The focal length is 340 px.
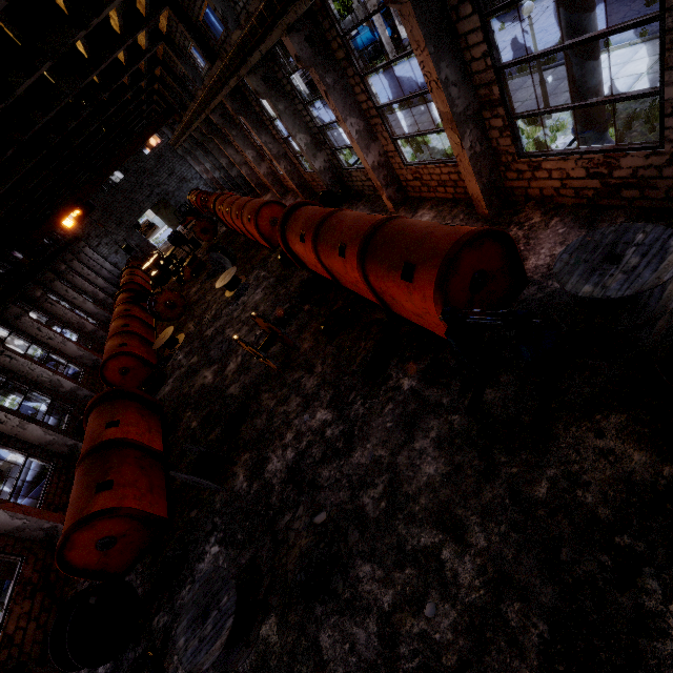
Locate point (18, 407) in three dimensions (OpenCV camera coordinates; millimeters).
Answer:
(-14438, 3222, 15273)

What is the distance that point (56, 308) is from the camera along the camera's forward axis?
24.1 m

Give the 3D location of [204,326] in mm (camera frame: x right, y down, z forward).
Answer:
(-7047, -533, 17969)

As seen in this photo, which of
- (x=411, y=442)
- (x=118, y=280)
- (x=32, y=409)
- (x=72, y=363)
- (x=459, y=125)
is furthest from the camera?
(x=118, y=280)

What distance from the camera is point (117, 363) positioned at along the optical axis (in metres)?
16.9

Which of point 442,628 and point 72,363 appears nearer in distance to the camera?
point 442,628

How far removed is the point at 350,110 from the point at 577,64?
20.8ft

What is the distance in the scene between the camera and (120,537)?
9109mm

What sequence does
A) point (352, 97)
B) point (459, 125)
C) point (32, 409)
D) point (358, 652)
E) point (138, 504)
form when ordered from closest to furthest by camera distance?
point (358, 652)
point (459, 125)
point (138, 504)
point (352, 97)
point (32, 409)

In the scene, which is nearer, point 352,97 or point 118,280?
point 352,97

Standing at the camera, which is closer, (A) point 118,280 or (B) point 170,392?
(B) point 170,392

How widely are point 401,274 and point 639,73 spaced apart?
423 inches

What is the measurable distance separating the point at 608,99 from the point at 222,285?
1610 centimetres

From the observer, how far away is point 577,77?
6977 mm

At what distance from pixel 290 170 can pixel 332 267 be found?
11435mm

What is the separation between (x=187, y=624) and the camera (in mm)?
6547

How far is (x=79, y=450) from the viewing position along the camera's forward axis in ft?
50.2

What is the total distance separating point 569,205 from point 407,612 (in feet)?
30.2

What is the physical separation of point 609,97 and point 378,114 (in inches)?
261

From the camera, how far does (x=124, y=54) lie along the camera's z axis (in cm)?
1644

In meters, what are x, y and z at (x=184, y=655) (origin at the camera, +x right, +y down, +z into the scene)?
(-2.79, 5.86, 6.18)

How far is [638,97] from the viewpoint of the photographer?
569 centimetres

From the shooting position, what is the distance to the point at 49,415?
2234 centimetres
